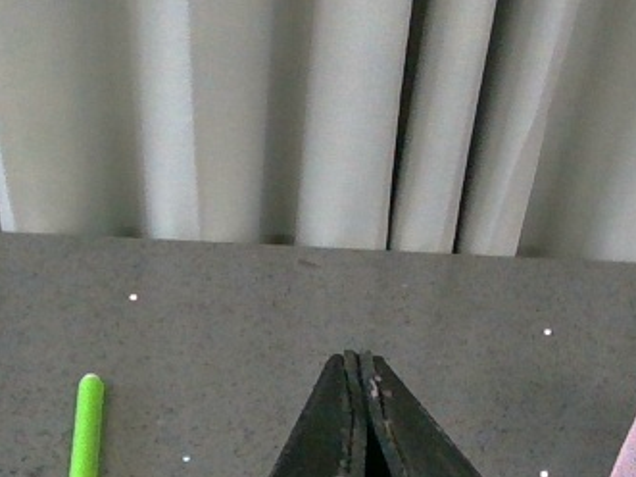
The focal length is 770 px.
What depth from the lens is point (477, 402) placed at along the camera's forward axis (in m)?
0.511

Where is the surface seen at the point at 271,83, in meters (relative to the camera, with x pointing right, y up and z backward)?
(-0.036, 0.121, -0.597)

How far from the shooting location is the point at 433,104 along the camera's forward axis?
0.587m

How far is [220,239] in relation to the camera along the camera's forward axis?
2.150 feet

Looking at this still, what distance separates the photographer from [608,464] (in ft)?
1.559

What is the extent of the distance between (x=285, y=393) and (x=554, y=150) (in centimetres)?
31.4

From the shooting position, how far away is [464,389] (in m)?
0.521

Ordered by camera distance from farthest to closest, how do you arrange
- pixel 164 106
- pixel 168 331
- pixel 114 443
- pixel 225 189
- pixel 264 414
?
pixel 225 189 > pixel 164 106 > pixel 168 331 > pixel 264 414 > pixel 114 443

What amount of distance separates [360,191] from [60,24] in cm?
26.6

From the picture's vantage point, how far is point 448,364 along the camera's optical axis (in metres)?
0.542

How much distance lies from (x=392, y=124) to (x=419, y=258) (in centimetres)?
12.1

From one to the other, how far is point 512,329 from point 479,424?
0.108 m

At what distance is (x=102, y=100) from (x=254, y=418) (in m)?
0.293

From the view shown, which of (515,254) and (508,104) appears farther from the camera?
(515,254)

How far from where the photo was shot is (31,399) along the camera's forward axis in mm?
476

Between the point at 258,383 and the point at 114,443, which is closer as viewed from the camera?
the point at 114,443

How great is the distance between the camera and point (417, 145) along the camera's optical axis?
613mm

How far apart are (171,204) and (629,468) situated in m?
0.393

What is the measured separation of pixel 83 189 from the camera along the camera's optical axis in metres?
0.644

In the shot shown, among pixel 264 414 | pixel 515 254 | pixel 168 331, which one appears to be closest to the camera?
pixel 264 414

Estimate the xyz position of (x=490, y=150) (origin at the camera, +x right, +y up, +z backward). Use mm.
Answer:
(137, 70, -619)

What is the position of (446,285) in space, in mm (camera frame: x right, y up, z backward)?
(102, -37, -623)

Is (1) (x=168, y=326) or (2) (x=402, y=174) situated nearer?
(1) (x=168, y=326)
